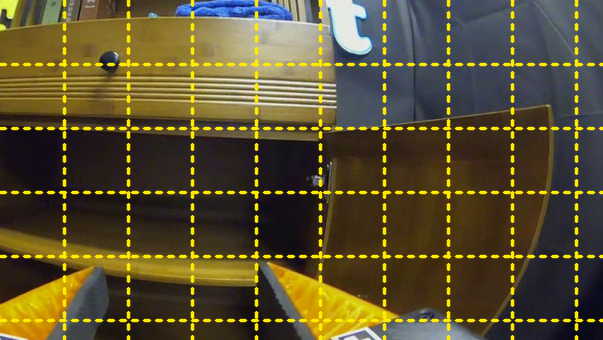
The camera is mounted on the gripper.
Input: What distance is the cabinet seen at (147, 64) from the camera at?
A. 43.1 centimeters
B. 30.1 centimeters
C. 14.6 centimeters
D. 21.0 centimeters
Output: B
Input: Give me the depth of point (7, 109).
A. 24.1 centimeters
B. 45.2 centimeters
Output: A
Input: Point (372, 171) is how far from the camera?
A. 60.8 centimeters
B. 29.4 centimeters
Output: B
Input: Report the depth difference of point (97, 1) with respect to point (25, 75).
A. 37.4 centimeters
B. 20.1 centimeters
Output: B
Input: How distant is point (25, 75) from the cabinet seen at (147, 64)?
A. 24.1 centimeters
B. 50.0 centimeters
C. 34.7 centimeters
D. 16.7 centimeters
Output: D
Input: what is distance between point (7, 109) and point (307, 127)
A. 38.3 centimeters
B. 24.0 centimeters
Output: A
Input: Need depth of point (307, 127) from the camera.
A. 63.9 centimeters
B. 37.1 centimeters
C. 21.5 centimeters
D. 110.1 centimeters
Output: B
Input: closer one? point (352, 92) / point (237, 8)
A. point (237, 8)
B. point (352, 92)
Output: A
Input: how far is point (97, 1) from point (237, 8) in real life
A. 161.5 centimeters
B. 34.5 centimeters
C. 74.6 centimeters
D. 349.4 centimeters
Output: B
